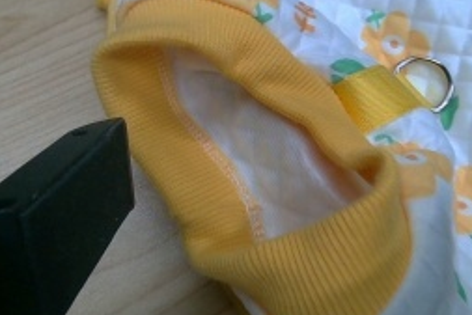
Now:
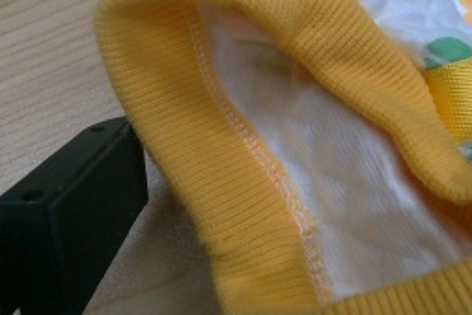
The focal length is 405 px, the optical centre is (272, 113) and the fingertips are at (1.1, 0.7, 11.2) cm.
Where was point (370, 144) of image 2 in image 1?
[291, 139]
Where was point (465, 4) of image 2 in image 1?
[365, 39]
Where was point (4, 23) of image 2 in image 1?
[5, 63]
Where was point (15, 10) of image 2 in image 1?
[14, 53]
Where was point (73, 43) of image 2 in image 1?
[63, 77]
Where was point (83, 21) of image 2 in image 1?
[69, 60]
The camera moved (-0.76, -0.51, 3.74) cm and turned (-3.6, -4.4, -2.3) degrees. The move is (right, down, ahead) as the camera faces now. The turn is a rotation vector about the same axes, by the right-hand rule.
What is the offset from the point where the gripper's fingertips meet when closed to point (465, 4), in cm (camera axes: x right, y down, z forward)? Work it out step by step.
Same point in image 1: (365, 39)
Lens distortion: small
With the camera's turn undone = (365, 39) rotated by (3.6, 4.4, 2.3) degrees = (403, 15)
Disparity in x = 403 - 465 = -62 px
Pixels from centre = 403 - 272 = 131 px
Depth = (focal length * move right - pixels from centre * move ahead) / disparity = (405 * (-0.76) - 131 * 3.74) / (-62) = (-307.8 - 489.94) / (-62) = -797.74 / (-62) = 12.9 cm
Right of the camera = (x - centre x) * depth / focal length = (465 - 272) * 12.9 / 405 = 6.1 cm
Down from the camera = (y - centre y) * depth / focal length = (4 - 113) * 12.9 / 405 = -3.5 cm
Offset = (right, down, depth) - fingertips = (6.1, -3.5, 12.9) - (1.1, 0.7, 11.2) = (5.0, -4.2, 1.7) cm
Would closing now pinch that exact spot? no
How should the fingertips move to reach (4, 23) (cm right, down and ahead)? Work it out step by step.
Same point in image 1: (5, 63)
Lens distortion: small
With the camera's turn undone = (5, 63) rotated by (3.6, 4.4, 2.3) degrees = (48, 30)
Disparity in x = 48 - 4 = 44 px
Pixels from centre = 48 - 272 = -224 px
Depth = (focal length * move right - pixels from centre * move ahead) / disparity = (405 * (-0.76) - (-224) * 3.74) / 44 = (-307.8 - (-837.76)) / 44 = 529.96 / 44 = 12.0 cm
Right of the camera = (x - centre x) * depth / focal length = (4 - 272) * 12.0 / 405 = -7.9 cm
Down from the camera = (y - centre y) * depth / focal length = (23 - 113) * 12.0 / 405 = -2.7 cm
Offset = (right, down, depth) - fingertips = (-7.9, -2.7, 12.0) - (1.1, 0.7, 11.2) = (-9.0, -3.4, 0.8) cm
Would closing now pinch that exact spot? no
